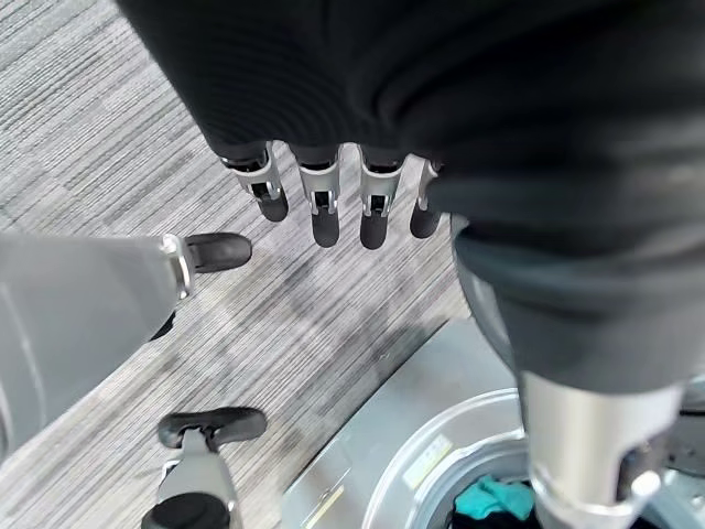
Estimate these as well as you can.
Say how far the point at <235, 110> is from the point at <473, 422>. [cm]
51.3 cm
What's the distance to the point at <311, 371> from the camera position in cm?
67.1 cm
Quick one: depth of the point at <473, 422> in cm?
49.2 cm
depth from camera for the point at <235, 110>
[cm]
8.0 cm
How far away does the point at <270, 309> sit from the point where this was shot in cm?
62.7 cm
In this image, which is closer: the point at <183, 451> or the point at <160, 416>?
the point at <183, 451>
